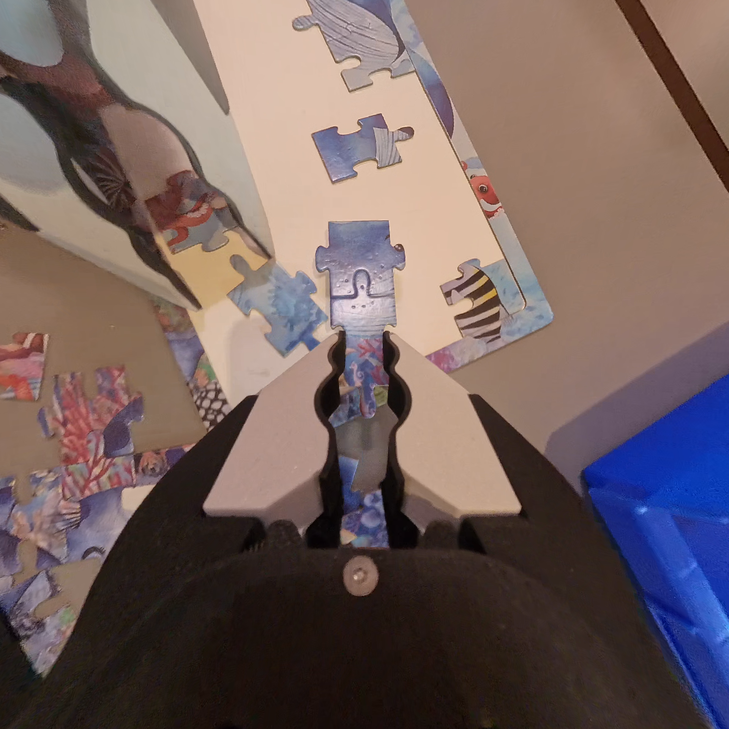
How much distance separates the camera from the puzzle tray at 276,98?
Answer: 18.6 centimetres
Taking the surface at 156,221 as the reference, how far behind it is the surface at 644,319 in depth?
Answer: 3.1 centimetres
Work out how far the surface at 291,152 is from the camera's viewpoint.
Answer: 18.4 centimetres
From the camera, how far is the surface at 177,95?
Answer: 10.8 centimetres
